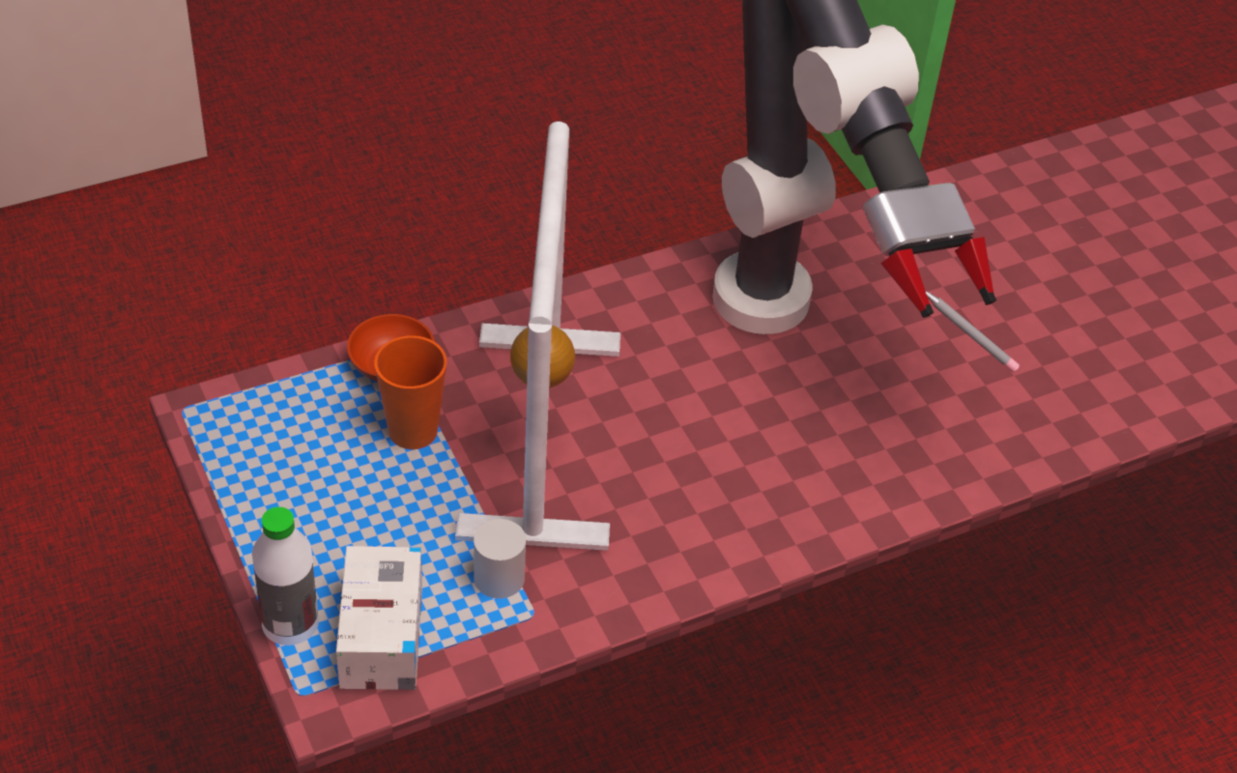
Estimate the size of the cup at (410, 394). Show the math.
Actual span ~ 12.3 cm
Endpoints: (410, 336), (410, 448)
Span in the image = 448 - 336 = 112 px
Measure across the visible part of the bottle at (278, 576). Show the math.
Actual span ~ 5.5 cm
Endpoints: (255, 579), (313, 572)
Span in the image = sqrt((313 - 255)**2 + (579 - 572)**2) = 58 px
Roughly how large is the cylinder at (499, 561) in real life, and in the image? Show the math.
Actual span ~ 8.2 cm
Endpoints: (499, 519), (499, 598)
Span in the image = 598 - 519 = 79 px
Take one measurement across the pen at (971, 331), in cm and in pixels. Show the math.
Actual span ~ 11.9 cm
Endpoints: (927, 294), (1017, 369)
Span in the image = sqrt((1017 - 927)**2 + (369 - 294)**2) = 117 px
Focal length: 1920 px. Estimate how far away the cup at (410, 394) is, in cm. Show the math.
Depth = focal length * actual span / span in the image = 1920 * 12.3 / 112 = 210.9 cm
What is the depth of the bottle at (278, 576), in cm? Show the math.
Depth = focal length * actual span / span in the image = 1920 * 5.5 / 58 = 182.1 cm
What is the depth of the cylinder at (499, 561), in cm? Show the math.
Depth = focal length * actual span / span in the image = 1920 * 8.2 / 79 = 199.3 cm
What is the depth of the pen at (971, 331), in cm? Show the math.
Depth = focal length * actual span / span in the image = 1920 * 11.9 / 117 = 195.3 cm
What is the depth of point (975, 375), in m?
2.216
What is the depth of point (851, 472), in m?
2.106
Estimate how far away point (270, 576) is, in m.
1.829
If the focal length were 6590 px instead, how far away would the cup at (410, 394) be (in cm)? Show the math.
Depth = focal length * actual span / span in the image = 6590 * 12.3 / 112 = 723.7 cm
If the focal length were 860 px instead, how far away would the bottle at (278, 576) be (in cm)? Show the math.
Depth = focal length * actual span / span in the image = 860 * 5.5 / 58 = 81.6 cm
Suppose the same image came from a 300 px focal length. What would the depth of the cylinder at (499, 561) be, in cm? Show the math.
Depth = focal length * actual span / span in the image = 300 * 8.2 / 79 = 31.1 cm
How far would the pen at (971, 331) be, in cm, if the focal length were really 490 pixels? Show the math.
Depth = focal length * actual span / span in the image = 490 * 11.9 / 117 = 49.8 cm
